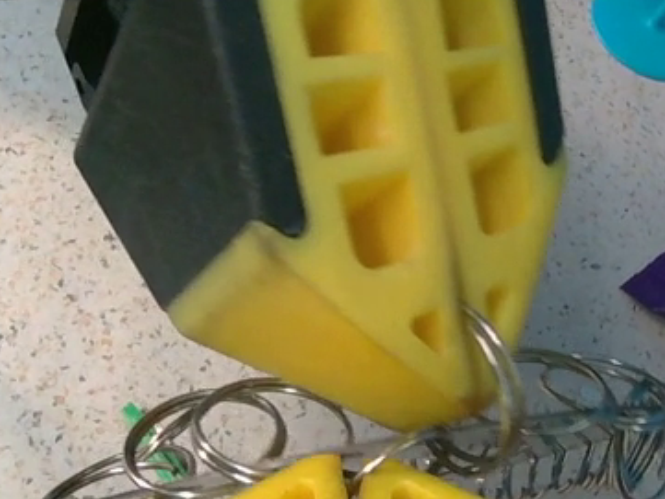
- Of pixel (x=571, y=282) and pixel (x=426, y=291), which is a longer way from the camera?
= pixel (x=571, y=282)
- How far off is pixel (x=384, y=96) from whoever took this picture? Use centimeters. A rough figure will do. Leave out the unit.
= 8
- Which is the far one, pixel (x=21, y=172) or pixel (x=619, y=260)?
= pixel (x=619, y=260)
